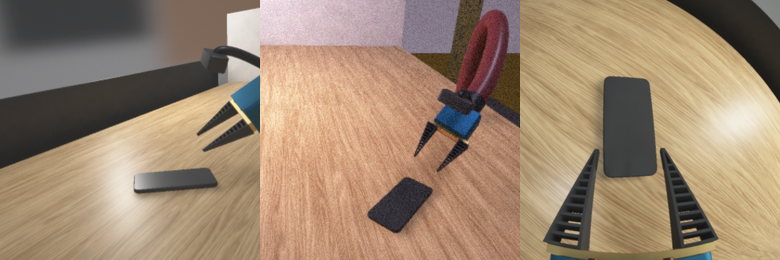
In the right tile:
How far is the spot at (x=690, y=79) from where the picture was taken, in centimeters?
28.1

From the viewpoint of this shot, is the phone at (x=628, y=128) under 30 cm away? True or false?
True.

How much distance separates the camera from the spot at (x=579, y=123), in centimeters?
19.3

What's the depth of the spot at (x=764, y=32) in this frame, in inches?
13.4

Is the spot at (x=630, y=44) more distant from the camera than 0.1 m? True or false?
True.

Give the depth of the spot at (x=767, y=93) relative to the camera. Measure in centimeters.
40.1

